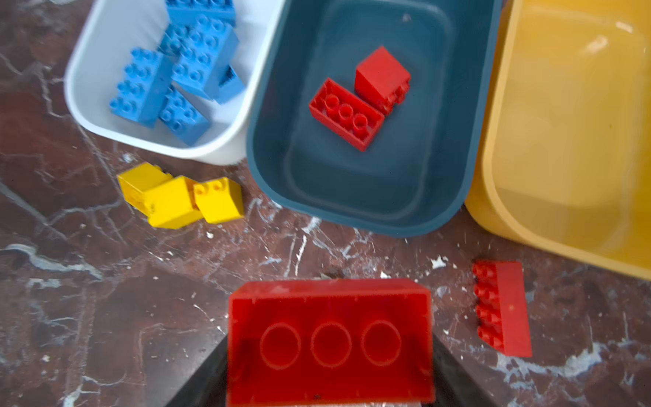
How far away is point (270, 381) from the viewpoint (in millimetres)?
67

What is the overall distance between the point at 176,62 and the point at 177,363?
280 mm

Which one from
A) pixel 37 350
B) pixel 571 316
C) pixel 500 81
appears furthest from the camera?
pixel 37 350

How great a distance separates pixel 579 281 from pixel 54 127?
54.7cm

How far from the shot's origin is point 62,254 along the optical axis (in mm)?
258

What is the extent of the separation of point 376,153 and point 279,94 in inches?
4.04

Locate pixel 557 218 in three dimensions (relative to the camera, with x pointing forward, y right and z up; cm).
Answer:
(22.0, 20.7, -1.2)

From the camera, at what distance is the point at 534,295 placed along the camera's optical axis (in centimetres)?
21.7

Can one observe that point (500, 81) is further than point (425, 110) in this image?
No

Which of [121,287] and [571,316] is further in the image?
[121,287]

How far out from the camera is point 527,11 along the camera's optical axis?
241 millimetres

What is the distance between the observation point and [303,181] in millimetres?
243

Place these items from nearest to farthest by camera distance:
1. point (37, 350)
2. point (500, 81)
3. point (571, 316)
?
point (500, 81) < point (571, 316) < point (37, 350)

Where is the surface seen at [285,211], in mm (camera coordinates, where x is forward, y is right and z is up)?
(244, -39, -7)

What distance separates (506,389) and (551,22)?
0.322 m

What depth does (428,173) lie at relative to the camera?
0.755 ft

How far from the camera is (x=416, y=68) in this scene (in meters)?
0.249

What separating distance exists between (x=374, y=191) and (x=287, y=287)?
176 mm

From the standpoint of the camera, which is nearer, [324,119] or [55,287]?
[324,119]

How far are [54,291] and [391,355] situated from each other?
1.141 feet

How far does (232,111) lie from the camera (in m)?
0.259

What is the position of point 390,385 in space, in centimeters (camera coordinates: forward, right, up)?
(6.6, 1.7, -4.5)

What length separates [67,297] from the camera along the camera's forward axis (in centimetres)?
25.1
